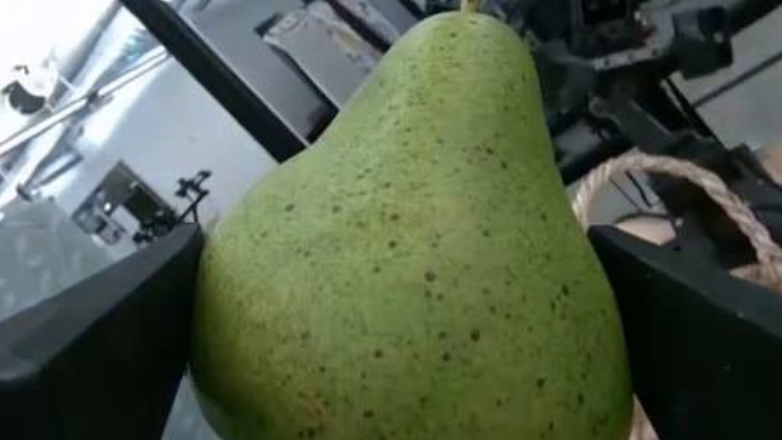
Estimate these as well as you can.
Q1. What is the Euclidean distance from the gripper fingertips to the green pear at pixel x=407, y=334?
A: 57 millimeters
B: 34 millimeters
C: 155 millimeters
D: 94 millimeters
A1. B

